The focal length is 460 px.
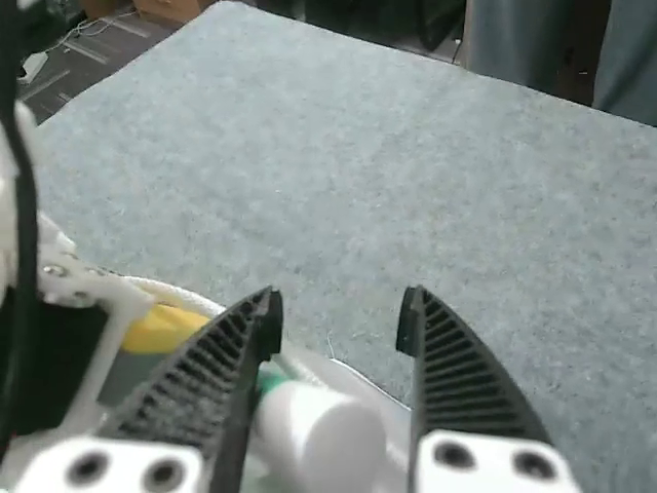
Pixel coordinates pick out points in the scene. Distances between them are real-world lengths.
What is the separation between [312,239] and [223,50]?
1.137ft

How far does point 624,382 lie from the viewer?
0.288 meters

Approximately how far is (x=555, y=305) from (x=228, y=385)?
29.2cm

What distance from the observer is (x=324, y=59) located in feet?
1.821

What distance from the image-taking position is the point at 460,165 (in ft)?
1.370

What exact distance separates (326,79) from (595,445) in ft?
1.400

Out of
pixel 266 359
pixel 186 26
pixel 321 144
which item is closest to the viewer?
pixel 266 359

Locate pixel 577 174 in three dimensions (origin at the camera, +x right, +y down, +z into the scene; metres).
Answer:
(0.211, -0.056, 0.389)

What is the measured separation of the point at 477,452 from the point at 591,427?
0.825ft

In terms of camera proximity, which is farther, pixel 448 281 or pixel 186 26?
pixel 186 26

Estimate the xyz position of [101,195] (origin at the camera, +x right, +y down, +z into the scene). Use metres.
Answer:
(-0.227, -0.047, 0.480)

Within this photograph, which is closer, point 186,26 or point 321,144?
point 321,144

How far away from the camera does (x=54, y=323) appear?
14.4cm

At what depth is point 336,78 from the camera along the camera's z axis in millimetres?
529

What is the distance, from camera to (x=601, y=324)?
312 mm

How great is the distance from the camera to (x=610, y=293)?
0.323 m

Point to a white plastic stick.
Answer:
[308,431]

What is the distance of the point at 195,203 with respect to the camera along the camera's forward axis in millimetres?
448
